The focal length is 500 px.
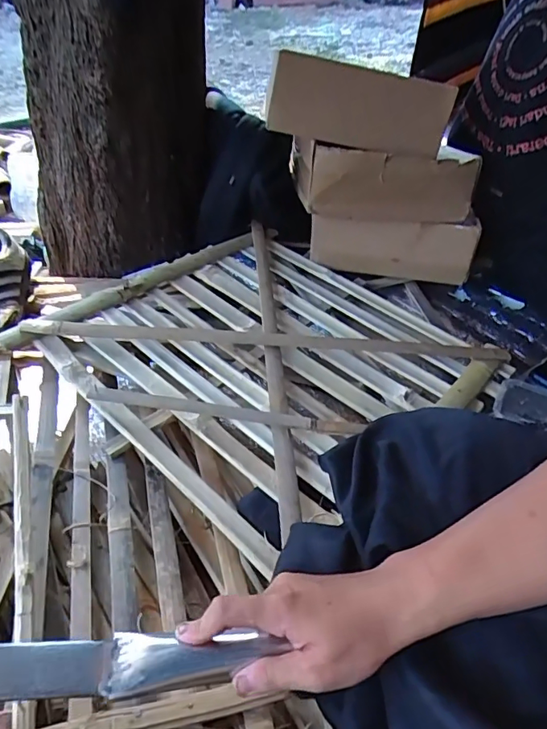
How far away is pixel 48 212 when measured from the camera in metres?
0.923

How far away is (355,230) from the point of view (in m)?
0.827

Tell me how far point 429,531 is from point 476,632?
69 mm

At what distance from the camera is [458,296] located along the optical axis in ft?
3.029

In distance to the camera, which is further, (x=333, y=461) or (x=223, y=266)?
(x=223, y=266)

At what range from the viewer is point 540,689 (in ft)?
1.091

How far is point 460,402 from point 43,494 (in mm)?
497

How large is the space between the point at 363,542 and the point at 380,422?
113 millimetres

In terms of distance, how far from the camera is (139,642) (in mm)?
344

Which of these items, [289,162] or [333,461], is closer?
[333,461]

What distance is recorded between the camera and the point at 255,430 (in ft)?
1.875

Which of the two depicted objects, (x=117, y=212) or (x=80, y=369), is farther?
(x=117, y=212)

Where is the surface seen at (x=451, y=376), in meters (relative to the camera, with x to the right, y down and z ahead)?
(0.244, 0.017, 0.689)

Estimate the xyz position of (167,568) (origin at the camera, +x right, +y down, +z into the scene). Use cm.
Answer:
(-9.7, 18.7, 46.3)

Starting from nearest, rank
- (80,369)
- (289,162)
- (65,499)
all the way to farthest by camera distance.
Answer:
(65,499) < (80,369) < (289,162)

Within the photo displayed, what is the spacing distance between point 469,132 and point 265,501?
0.743m

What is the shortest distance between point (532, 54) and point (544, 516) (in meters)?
0.731

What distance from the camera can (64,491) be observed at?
0.543m

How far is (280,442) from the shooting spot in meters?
0.560

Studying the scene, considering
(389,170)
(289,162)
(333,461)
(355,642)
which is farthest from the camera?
(289,162)

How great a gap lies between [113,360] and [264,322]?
20.9 centimetres

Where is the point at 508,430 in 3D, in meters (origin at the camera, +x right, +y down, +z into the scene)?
(0.201, 0.056, 0.431)

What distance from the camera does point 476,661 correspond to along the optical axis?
0.334 meters
